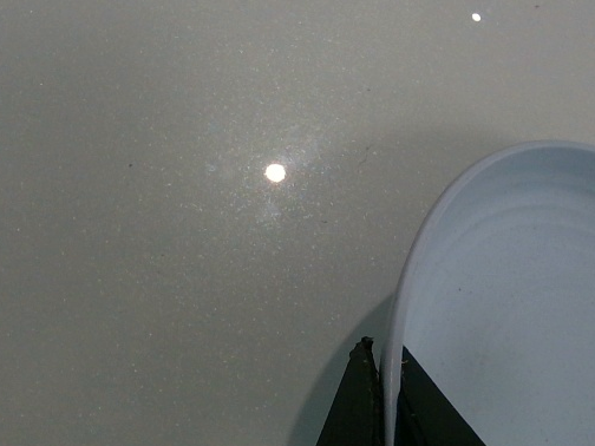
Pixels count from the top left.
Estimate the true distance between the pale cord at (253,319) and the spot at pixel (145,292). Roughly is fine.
I can't see the pale cord here.
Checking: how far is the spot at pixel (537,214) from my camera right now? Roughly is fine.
15 centimeters
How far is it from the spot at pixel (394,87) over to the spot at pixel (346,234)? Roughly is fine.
7 centimeters
